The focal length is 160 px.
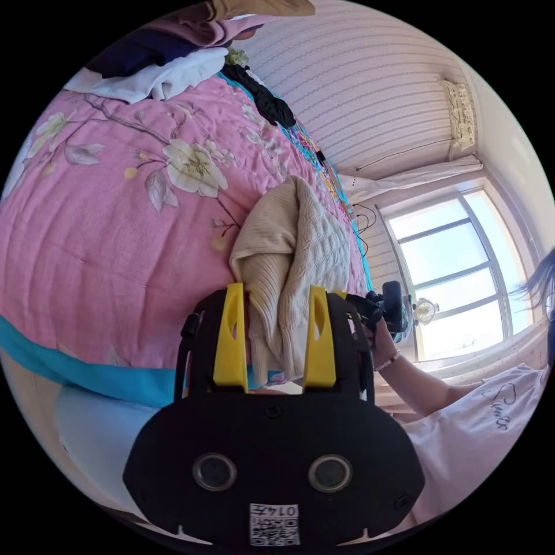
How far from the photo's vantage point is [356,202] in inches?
81.87

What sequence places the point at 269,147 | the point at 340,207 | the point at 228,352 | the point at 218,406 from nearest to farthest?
the point at 218,406 < the point at 228,352 < the point at 269,147 < the point at 340,207

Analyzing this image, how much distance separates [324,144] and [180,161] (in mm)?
2197

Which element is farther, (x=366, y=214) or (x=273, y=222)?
(x=366, y=214)

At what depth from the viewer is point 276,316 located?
0.653ft

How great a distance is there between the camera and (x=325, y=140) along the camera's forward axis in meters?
1.493

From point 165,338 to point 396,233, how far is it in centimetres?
262.1

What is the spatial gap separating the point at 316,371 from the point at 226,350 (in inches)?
1.68

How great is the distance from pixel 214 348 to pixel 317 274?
0.647ft

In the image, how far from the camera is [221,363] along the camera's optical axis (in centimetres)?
6.6

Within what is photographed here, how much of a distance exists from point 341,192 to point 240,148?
64.04 inches

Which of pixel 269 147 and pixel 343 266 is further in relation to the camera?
pixel 269 147

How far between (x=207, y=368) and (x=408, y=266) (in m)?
2.391

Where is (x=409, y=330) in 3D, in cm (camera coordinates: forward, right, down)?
(83.6, 83.7, 30.3)

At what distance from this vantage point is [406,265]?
1675 millimetres

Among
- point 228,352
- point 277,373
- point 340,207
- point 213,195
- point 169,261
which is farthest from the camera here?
point 340,207

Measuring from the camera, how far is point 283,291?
0.207 metres

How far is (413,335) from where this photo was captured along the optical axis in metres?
1.367

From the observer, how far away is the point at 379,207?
6.409 feet

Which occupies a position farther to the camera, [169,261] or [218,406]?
[169,261]

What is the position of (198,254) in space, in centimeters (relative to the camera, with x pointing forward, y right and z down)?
(16.6, -9.0, -3.2)

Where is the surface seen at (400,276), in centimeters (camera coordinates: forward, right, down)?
(162.3, 143.4, -8.9)

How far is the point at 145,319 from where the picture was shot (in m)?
0.114
